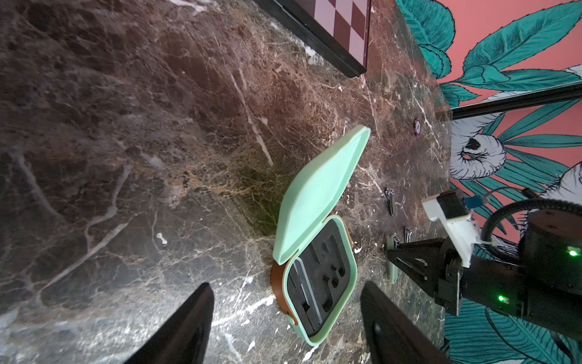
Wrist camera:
<question>In this picture, how far from the camera is pixel (387, 211)? No need to be exact. Reply in plain English.</question>
<answer>Close to 372 millimeters.</answer>
<question>Find the case and give the pixel. (Use N/A if it's out of view.)</question>
<answer>(318, 283)</answer>
